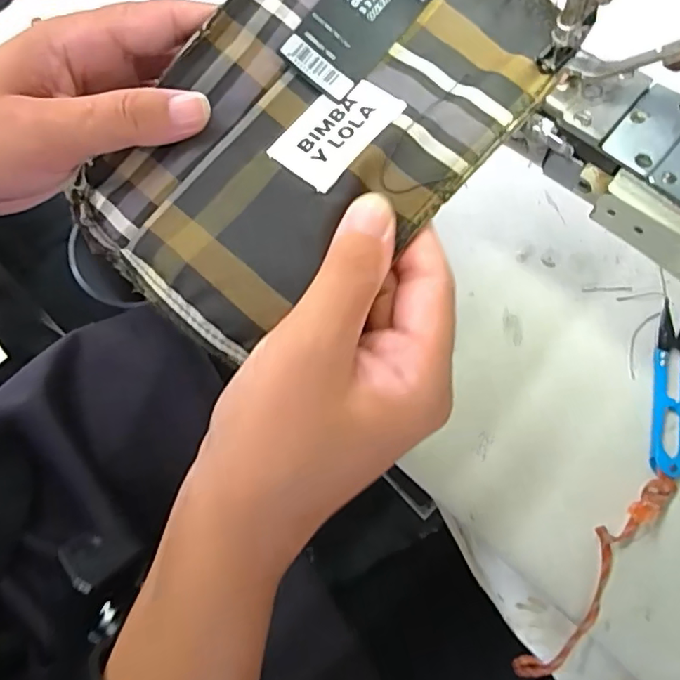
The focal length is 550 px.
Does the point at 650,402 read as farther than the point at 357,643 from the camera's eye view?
No

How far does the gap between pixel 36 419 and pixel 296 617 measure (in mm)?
245

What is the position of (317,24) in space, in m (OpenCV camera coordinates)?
(-0.009, -0.132, 0.218)

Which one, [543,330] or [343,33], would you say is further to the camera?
[543,330]

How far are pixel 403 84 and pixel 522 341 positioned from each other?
0.171 m

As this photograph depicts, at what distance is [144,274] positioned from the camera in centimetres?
21.9

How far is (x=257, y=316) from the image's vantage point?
0.683 feet

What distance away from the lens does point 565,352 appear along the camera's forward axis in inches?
12.44

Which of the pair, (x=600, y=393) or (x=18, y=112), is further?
(x=600, y=393)

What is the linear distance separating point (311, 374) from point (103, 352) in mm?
329

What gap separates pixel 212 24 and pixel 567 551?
0.298m

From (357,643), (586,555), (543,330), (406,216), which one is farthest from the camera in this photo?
(357,643)

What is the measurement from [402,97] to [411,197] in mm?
43

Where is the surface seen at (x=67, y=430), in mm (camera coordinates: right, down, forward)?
(-206, 67, 437)

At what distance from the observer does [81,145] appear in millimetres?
214

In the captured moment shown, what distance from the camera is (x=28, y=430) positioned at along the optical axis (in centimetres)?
43.3

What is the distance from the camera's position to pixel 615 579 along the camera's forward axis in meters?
0.279

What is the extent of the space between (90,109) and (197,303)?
87 mm

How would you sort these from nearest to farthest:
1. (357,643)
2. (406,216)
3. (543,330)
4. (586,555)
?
(406,216), (586,555), (543,330), (357,643)

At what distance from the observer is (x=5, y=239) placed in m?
1.310

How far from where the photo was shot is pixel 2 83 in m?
0.210

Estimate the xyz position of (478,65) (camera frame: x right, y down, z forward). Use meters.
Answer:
(0.057, -0.113, 0.214)

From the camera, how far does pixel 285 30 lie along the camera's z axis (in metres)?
0.221
